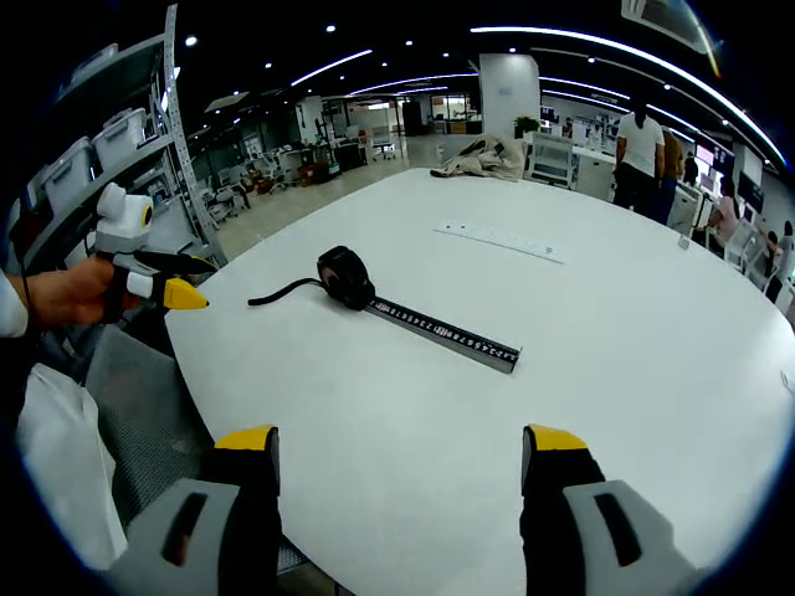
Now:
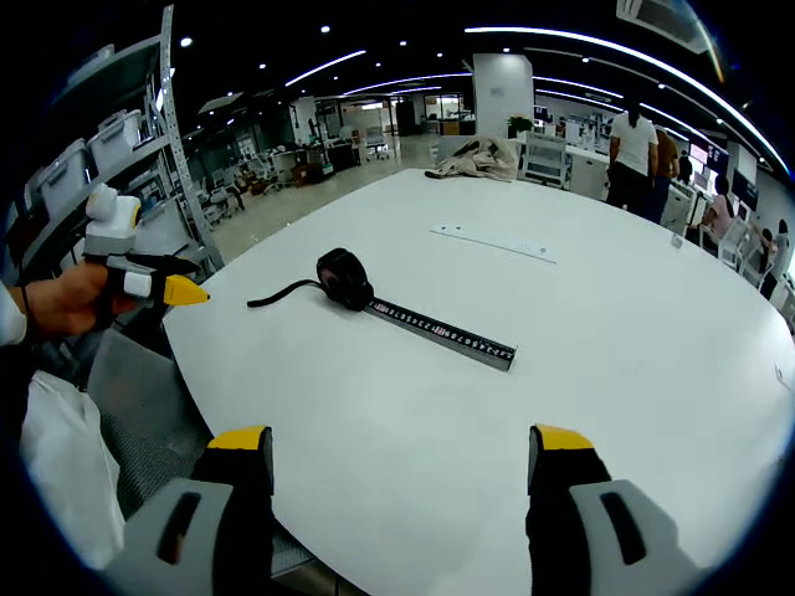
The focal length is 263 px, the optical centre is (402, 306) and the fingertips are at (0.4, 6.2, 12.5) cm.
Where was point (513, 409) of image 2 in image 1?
[516, 411]
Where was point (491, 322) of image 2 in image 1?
[494, 323]
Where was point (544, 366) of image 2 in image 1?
[548, 368]
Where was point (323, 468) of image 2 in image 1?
[323, 470]
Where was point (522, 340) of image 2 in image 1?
[526, 341]
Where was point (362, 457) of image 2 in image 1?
[361, 459]
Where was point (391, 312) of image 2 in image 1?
[393, 311]
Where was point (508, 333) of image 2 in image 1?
[512, 334]
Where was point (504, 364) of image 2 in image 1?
[507, 366]
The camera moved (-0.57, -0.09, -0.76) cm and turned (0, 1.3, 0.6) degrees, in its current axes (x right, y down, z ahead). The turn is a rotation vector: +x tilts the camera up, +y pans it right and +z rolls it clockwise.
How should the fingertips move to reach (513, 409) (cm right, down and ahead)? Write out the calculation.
In image 1: (516, 411)
Lens distortion: too large to triangulate
Depth by eye ≈ 25.7 cm
Right of the camera ≈ 12.3 cm
Down from the camera ≈ 11.3 cm
Offset = (right, down, depth) - fingertips = (12.3, 11.3, 25.7) - (0.4, 6.2, 12.5) = (11.9, 5.1, 13.2) cm
Between the fingers? no
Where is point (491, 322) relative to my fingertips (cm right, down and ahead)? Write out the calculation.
In image 1: (494, 323)
Lens distortion: small
Corrected for the turn = (494, 323) rotated by (0, -1.3, -0.6) degrees = (488, 322)
Parallax in x = 488 - 491 = -3 px, too small to triangulate
Depth by eye ≈ 35.8 cm
Right of the camera ≈ 12.6 cm
Down from the camera ≈ 2.2 cm
Offset = (right, down, depth) - fingertips = (12.6, 2.2, 35.8) - (0.4, 6.2, 12.5) = (12.2, -4.0, 23.3) cm
Between the fingers? no
